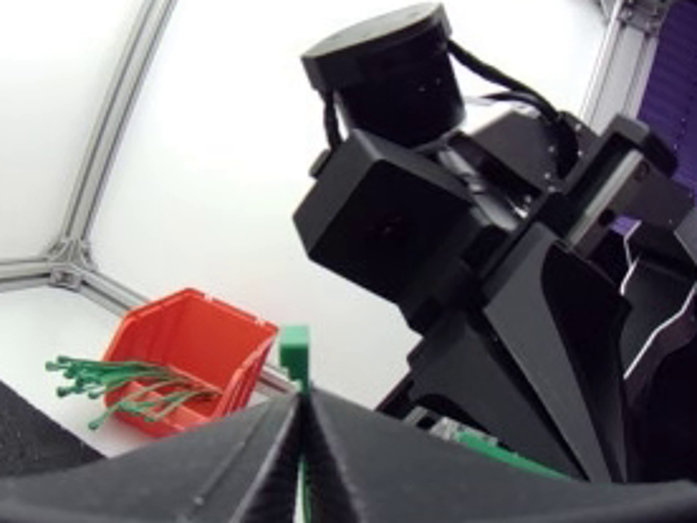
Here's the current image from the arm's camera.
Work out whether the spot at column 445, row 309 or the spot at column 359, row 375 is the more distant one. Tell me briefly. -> the spot at column 359, row 375
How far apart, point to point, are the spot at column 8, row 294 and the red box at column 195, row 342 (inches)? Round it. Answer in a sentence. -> My estimate is 13 inches.
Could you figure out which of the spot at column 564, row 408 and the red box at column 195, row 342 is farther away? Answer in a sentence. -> The red box at column 195, row 342 is further.
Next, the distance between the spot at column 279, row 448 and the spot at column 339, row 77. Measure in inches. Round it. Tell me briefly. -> About 7 inches, straight-line.
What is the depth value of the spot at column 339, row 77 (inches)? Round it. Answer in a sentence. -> The spot at column 339, row 77 sits about 9 inches away.
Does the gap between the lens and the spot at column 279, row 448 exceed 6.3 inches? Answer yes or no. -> No
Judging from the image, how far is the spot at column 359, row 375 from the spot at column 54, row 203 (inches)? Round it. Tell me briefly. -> About 23 inches, straight-line.
